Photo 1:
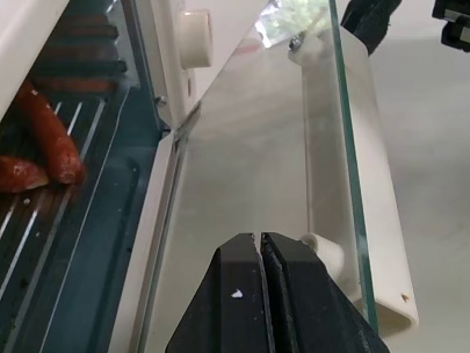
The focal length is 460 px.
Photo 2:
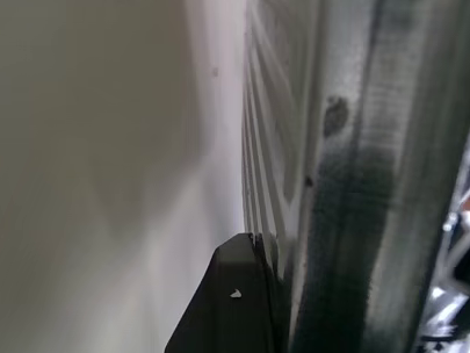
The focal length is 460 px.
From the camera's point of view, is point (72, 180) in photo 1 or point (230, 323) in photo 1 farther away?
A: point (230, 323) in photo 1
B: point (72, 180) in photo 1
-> B
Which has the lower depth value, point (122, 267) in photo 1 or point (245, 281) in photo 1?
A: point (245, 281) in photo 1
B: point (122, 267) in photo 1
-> A
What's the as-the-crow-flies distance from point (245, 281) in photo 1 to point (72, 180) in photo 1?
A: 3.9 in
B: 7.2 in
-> B
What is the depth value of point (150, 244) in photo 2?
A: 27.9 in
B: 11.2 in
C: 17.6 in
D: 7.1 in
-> D
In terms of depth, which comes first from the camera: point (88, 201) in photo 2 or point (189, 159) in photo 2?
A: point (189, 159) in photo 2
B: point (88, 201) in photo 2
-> B
